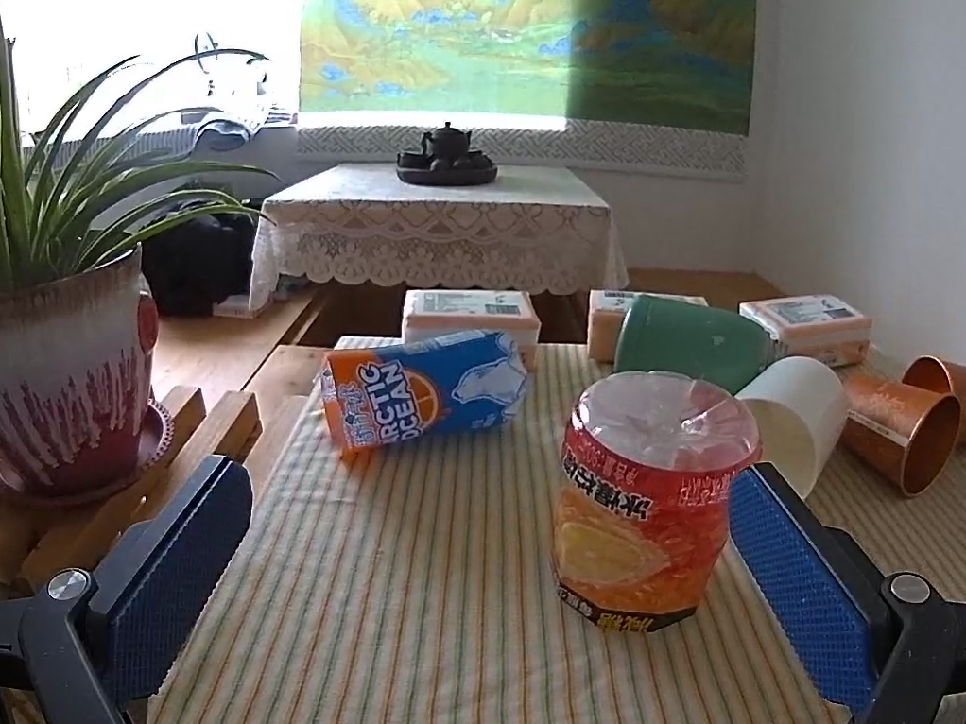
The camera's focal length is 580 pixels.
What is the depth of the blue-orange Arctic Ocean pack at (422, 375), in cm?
35.8
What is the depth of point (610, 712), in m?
0.184
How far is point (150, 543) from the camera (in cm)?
7.3
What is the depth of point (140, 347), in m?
0.309
